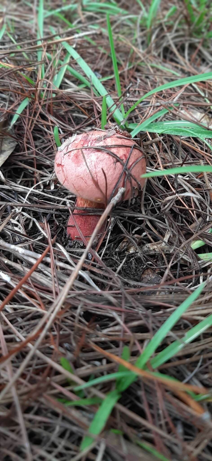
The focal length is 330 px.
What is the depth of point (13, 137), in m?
0.231
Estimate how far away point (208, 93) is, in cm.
26.9
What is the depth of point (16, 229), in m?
0.198
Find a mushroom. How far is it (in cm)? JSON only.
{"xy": [98, 173], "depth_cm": 16.5}
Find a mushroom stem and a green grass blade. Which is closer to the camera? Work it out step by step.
Mushroom stem: pixel (83, 219), depth: about 19.9 cm
Green grass blade: pixel (161, 335), depth: about 13.3 cm
Comparison: 13.3 < 19.9
Closer: green grass blade
